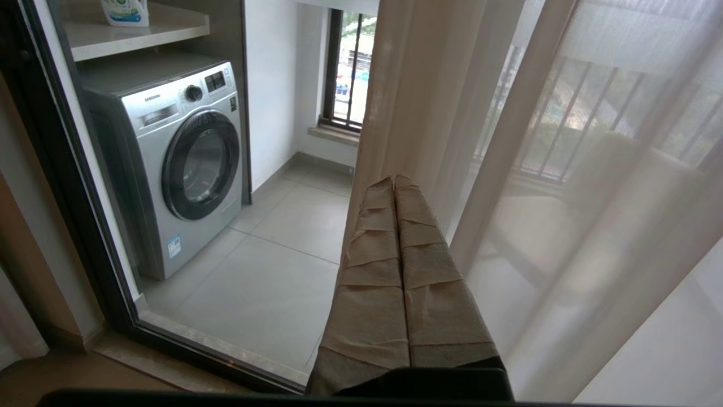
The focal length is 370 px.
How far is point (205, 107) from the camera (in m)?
1.41
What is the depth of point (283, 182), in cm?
220.2
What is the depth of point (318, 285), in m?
1.65
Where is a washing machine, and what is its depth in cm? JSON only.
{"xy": [161, 96], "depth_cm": 122.6}
